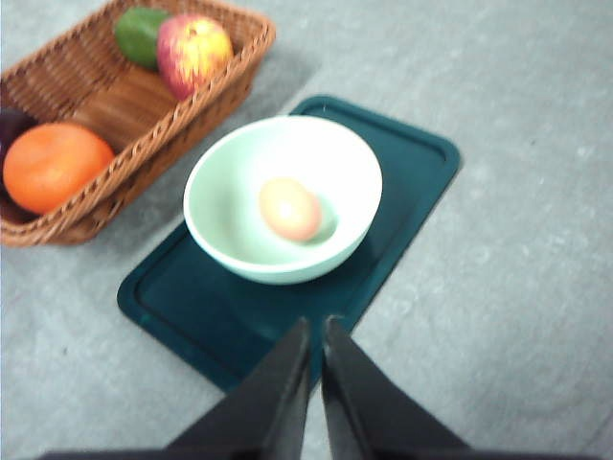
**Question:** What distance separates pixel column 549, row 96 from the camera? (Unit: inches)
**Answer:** Approx. 16.1 inches.

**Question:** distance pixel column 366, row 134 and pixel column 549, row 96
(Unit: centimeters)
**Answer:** Approx. 17.7 centimeters.

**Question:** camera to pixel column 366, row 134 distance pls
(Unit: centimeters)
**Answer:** Approx. 39.7 centimeters.

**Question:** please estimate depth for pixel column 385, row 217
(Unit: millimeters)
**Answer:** Approx. 344 millimeters.

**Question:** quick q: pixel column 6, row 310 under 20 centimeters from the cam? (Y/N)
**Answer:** N.

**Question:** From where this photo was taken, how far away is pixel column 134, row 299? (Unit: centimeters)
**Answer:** Approx. 31.8 centimeters.

